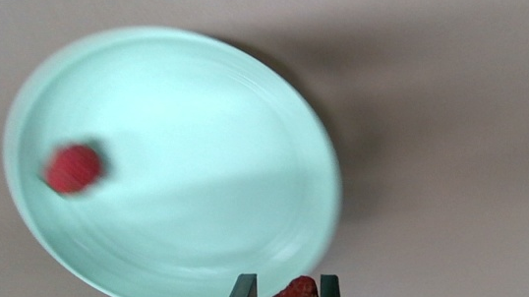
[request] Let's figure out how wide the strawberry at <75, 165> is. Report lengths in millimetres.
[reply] approx. 32 millimetres
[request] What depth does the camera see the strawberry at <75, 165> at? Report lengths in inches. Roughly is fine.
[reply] approx. 9 inches
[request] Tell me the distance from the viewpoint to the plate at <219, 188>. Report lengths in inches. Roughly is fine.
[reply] approx. 10 inches
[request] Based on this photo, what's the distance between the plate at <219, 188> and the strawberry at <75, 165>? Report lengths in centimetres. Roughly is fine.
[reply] approx. 9 centimetres
